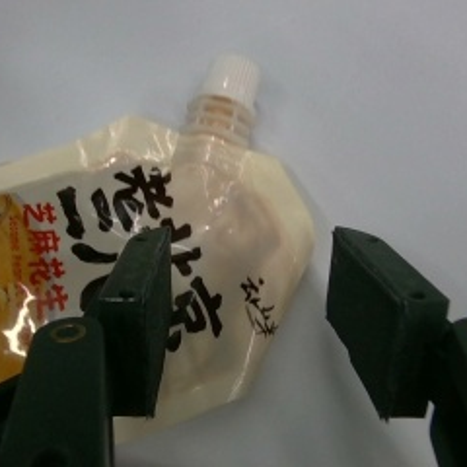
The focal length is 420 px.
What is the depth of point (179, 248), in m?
0.121
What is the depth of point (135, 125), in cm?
13.8
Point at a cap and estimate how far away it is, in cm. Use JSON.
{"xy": [232, 82], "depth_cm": 12.6}
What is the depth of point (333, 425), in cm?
10.9
